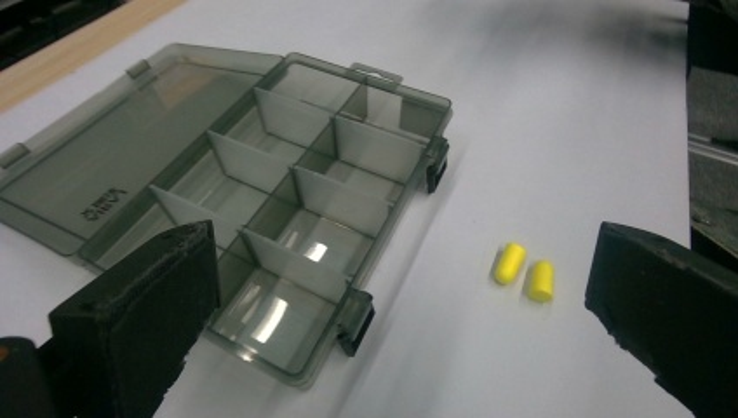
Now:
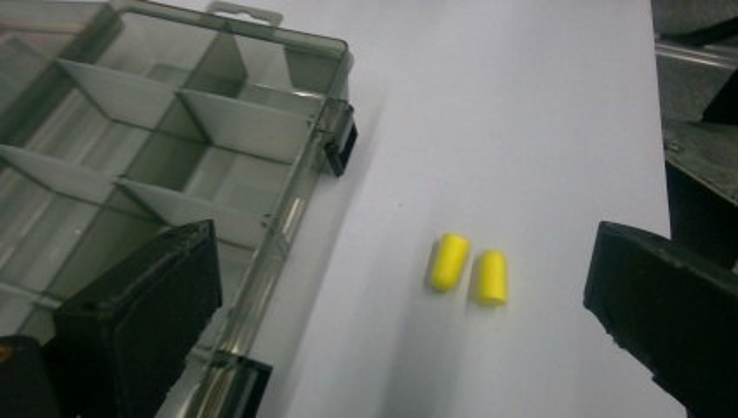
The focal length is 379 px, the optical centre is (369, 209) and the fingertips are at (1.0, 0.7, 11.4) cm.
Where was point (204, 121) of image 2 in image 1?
[341, 140]
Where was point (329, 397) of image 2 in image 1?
[413, 343]
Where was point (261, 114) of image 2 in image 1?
[388, 139]
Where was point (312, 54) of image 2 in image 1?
[422, 106]
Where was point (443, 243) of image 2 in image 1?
[506, 249]
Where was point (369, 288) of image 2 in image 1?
[447, 274]
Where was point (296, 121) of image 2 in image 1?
[412, 146]
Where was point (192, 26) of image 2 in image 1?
[339, 78]
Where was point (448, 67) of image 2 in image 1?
[517, 129]
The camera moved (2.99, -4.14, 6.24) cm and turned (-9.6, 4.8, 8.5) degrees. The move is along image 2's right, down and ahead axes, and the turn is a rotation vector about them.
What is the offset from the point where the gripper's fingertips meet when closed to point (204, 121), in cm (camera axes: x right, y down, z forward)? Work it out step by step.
Match in image 1: (341, 140)
Lens distortion: small
Corrected for the turn = (341, 140) rotated by (9.6, -4.8, -8.5) degrees = (291, 78)
Disparity in x = 291 − 204 = 87 px
Pixels from centre = 291 − 369 = -78 px
Depth = (focal length × move right − pixels from centre × move ahead) / disparity = (379 × 2.99 − (-78) × 6.24) / 87 = (1133.21 − (-486.72)) / 87 = 1619.93 / 87 = 18.6 cm
Right of the camera = (x − centre x) × depth / focal length = (204 − 369) × 18.6 / 379 = -8.1 cm
Down from the camera = (y − centre y) × depth / focal length = (121 − 209) × 18.6 / 379 = -4.3 cm
Offset = (right, down, depth) − fingertips = (-8.1, -4.3, 18.6) − (1.0, 0.7, 11.4) = (-9.1, -5.0, 7.2) cm
If I closed now, would that point be between the fingertips? no
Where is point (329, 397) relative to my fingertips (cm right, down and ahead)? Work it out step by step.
Match in image 1: (413, 343)
Lens distortion: small
Corrected for the turn = (413, 343) rotated by (9.6, -4.8, -8.5) degrees = (394, 269)
Disparity in y = 269 − 397 = -128 px
Pixels from centre = 269 − 209 = 60 px
Depth = (focal length × move down − pixels from centre × move ahead) / disparity = (379 × (-4.14) − 60 × 6.24) / (-128) = (-1569.06 − 374.4) / (-128) = -1943.46 / (-128) = 15.2 cm
Right of the camera = (x − centre x) × depth / focal length = (329 − 369) × 15.2 / 379 = -1.6 cm
Down from the camera = (y − centre y) × depth / focal length = (397 − 209) × 15.2 / 379 = 7.5 cm
Offset = (right, down, depth) − fingertips = (-1.6, 7.5, 15.2) − (1.0, 0.7, 11.4) = (-2.6, 6.8, 3.8) cm
If I closed now, would that point be between the fingertips? no
